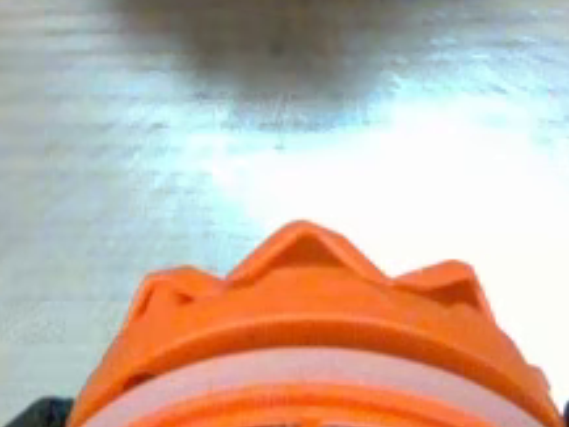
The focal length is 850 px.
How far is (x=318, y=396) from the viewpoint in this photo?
0.074m

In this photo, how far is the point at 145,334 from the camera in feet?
0.274

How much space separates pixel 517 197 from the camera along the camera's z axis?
0.141 meters

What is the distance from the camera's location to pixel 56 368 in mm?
162

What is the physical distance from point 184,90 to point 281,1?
21mm

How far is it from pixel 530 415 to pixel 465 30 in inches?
2.66

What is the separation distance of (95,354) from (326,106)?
6.5cm

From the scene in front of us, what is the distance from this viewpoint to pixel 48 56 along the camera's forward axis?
0.133m

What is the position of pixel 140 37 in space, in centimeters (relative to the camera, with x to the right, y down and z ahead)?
(-2.2, -2.7, 13.1)

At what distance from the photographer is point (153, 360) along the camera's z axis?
0.263 feet

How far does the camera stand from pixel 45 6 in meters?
0.129

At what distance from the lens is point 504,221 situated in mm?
143

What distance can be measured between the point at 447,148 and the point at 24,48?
69 mm

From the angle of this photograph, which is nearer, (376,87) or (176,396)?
(176,396)

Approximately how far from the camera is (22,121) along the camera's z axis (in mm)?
138

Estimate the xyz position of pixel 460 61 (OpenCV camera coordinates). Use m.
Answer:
(0.027, -0.024, 0.130)

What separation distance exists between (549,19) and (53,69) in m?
0.077

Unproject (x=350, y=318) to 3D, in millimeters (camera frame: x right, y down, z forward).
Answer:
(6, 9, 79)

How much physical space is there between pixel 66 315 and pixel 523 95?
0.089 metres

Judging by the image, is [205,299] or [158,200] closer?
[205,299]
